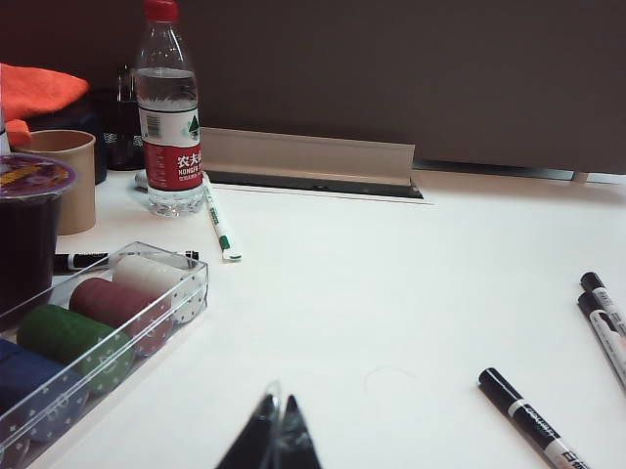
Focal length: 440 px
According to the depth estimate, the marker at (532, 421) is 0.289 metres from the camera.
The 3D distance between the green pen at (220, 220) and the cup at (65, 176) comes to 0.215 metres.
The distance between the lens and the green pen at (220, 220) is 0.525 metres.
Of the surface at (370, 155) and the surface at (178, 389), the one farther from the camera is the surface at (370, 155).
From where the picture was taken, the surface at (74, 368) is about 0.256 metres away.
